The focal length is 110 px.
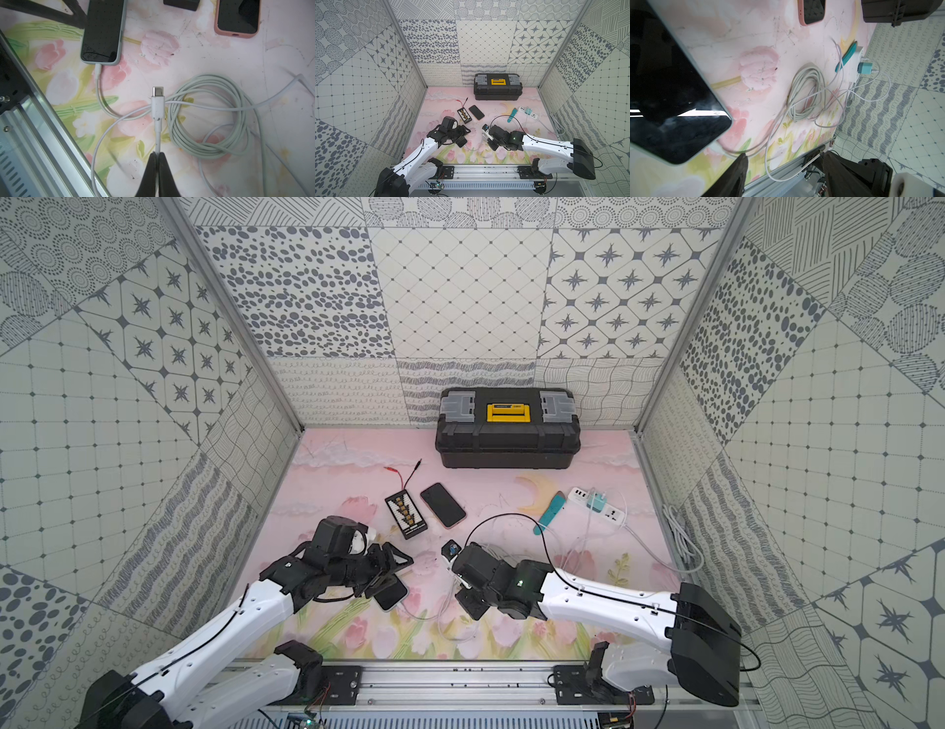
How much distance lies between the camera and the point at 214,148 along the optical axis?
0.563ft

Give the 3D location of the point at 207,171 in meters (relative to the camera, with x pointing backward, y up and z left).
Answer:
(-0.181, -0.114, -0.085)

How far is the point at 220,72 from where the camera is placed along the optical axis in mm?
200

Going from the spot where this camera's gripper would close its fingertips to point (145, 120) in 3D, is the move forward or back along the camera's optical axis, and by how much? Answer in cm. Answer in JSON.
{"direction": "forward", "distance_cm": 10.0}

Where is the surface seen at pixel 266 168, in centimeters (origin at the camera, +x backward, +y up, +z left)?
(-17.8, -10.9, -17.9)

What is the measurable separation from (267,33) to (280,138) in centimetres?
17.7

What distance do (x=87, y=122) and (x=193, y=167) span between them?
199 mm

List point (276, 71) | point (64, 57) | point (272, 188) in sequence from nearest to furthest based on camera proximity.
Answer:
point (272, 188) < point (276, 71) < point (64, 57)

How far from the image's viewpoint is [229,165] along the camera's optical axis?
0.18 m

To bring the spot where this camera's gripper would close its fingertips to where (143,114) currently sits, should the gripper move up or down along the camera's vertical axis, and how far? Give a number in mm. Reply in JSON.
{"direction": "up", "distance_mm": 22}

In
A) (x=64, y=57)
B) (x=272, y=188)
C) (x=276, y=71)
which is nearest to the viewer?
(x=272, y=188)

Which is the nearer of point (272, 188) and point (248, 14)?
point (272, 188)

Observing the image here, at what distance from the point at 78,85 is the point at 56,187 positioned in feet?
0.55

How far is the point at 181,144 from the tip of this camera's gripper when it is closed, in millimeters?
100

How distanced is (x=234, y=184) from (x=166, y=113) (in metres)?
0.15

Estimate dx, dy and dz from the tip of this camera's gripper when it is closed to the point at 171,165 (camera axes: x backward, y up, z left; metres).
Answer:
(-0.089, -0.057, -0.025)

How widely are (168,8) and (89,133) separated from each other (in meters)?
0.27

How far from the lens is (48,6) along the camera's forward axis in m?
0.24

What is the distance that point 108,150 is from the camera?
0.630 ft

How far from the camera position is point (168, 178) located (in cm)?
6.6

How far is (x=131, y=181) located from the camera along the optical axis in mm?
184

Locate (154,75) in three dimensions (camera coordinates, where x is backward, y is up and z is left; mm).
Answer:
(-205, 36, 3)

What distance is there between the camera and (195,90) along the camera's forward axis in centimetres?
19.4

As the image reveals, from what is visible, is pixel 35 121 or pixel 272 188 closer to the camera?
pixel 272 188

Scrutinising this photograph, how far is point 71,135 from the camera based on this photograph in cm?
20.0

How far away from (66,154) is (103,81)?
0.450ft
